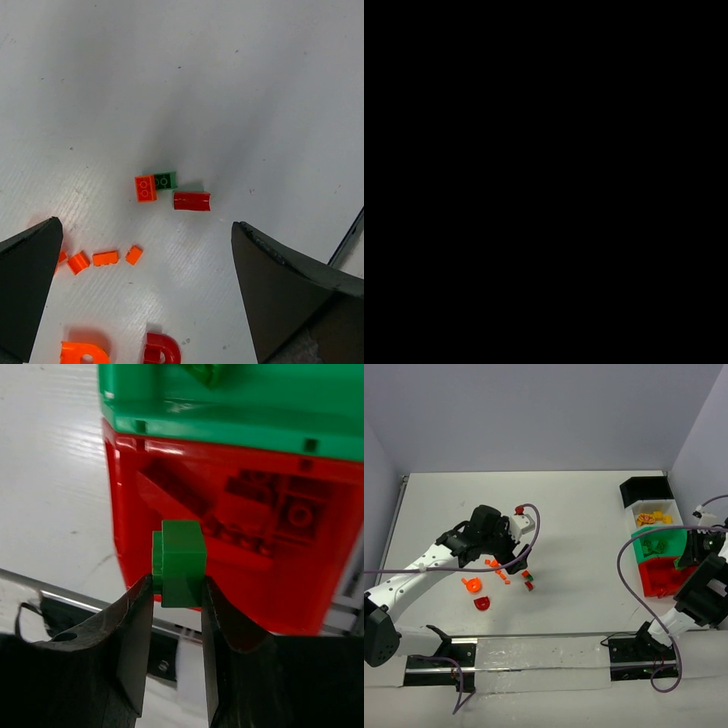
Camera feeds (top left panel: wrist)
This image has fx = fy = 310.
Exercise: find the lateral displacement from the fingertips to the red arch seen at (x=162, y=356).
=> 1.1 centimeters to the right
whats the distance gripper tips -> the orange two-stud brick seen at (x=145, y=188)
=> Roughly 13.3 centimeters
